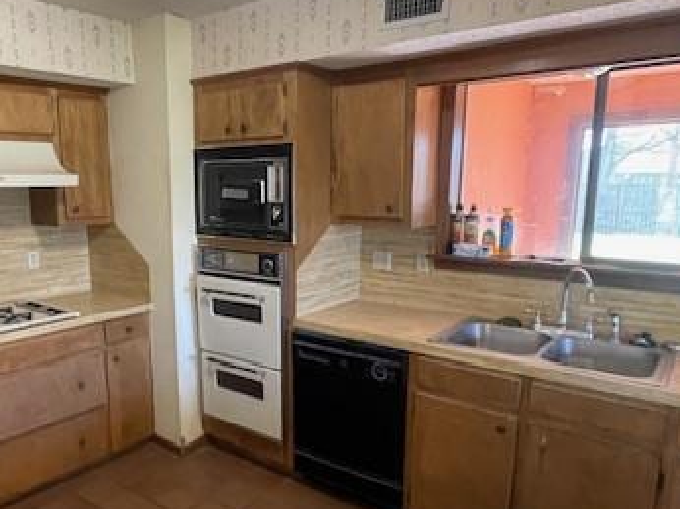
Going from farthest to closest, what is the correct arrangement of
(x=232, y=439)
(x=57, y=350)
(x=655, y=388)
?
(x=232, y=439), (x=57, y=350), (x=655, y=388)

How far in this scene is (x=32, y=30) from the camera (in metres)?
2.59

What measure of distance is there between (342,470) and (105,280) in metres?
1.90

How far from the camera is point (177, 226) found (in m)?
2.99

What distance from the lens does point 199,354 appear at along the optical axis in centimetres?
318

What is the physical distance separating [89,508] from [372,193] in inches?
83.0

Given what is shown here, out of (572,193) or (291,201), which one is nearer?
(291,201)

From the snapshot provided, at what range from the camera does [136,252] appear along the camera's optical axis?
3175 mm

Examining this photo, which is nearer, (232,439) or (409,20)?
(409,20)

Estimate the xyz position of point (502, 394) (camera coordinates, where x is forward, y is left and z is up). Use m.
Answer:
(2.28, -0.62, -0.56)

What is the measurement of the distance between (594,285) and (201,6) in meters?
2.29

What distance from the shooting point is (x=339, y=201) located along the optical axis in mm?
2937

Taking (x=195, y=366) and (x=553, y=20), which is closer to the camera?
(x=553, y=20)

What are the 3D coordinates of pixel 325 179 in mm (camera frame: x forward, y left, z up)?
(2933, 98, 381)

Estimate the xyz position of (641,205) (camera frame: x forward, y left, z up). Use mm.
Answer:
(2713, -1323, 208)

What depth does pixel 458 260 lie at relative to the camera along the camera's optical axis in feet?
9.69

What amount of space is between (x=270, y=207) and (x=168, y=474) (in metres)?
1.57

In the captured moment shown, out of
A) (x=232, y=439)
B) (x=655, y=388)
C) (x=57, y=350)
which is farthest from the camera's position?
(x=232, y=439)

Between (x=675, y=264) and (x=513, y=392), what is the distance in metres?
0.92

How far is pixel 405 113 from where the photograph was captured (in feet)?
8.90

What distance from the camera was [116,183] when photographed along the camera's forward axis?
10.5ft

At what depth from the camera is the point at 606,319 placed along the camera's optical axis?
2.60 m

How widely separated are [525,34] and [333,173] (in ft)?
3.51
